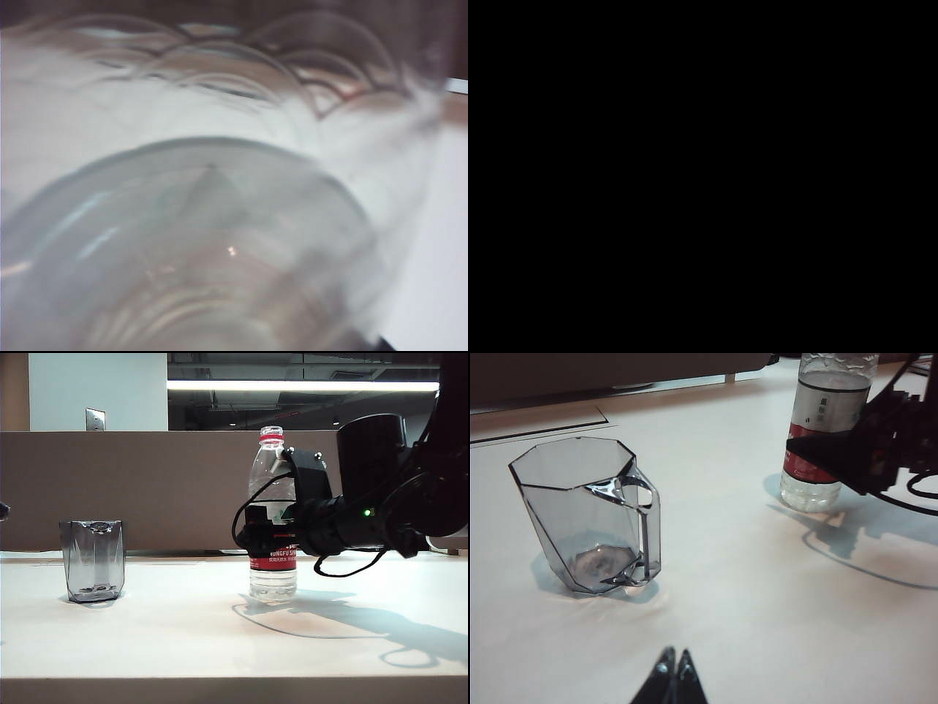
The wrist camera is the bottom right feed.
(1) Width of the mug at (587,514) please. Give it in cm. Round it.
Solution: approximately 9 cm
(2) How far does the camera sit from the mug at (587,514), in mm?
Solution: approximately 222 mm
